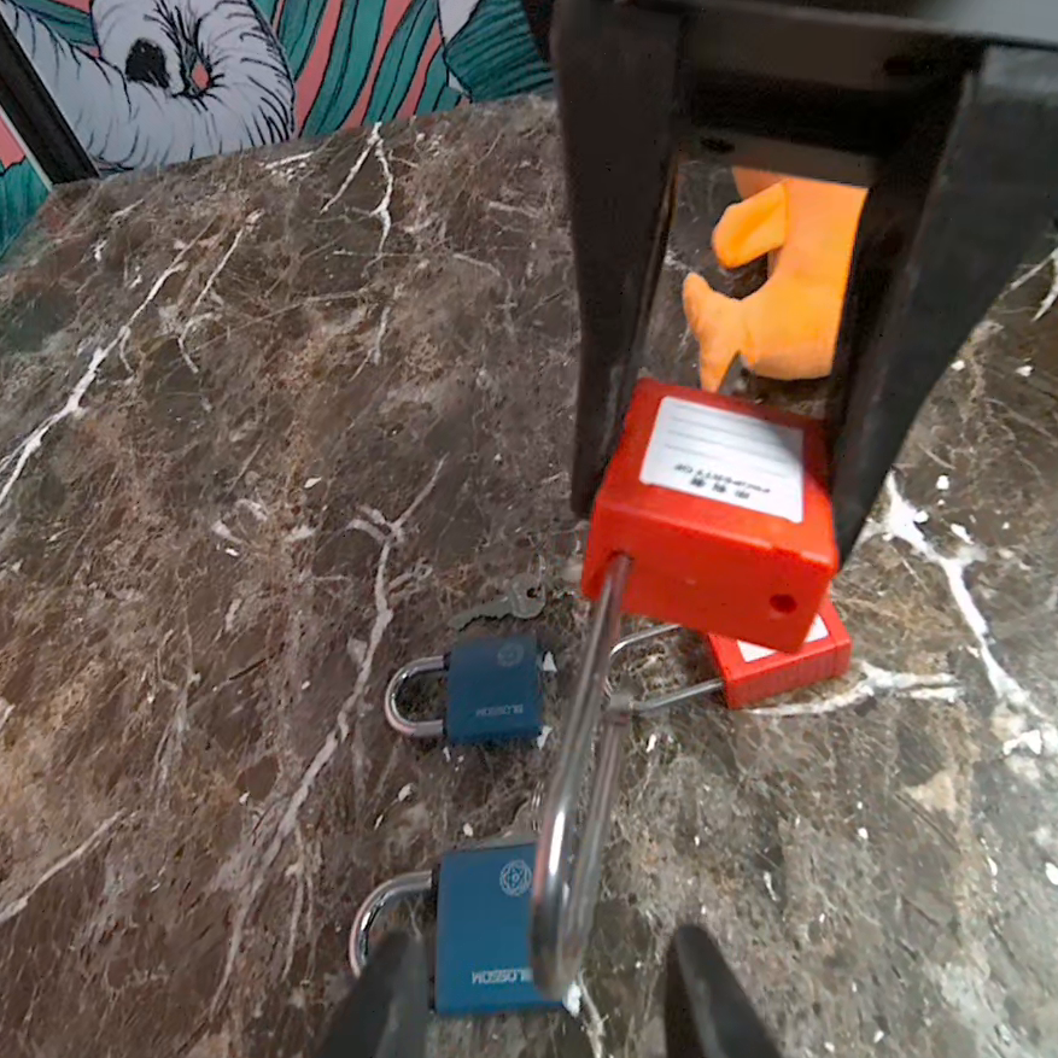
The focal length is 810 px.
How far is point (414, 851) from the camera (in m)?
0.286
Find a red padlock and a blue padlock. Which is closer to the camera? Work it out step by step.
Red padlock: pixel (711, 503), depth ≈ 13.2 cm
Blue padlock: pixel (494, 708), depth ≈ 29.9 cm
Depths: 13.2 < 29.9
Closer: red padlock
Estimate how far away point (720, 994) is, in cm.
7.9
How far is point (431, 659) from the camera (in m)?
0.323
